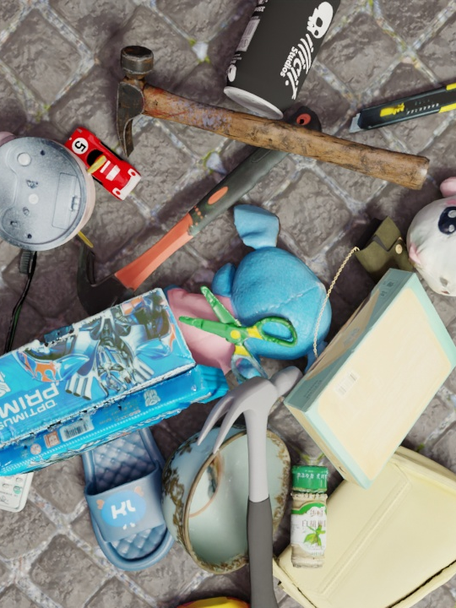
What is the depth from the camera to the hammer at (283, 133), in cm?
80.4
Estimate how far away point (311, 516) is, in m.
0.830
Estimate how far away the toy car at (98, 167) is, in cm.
85.5
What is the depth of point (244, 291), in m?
0.801
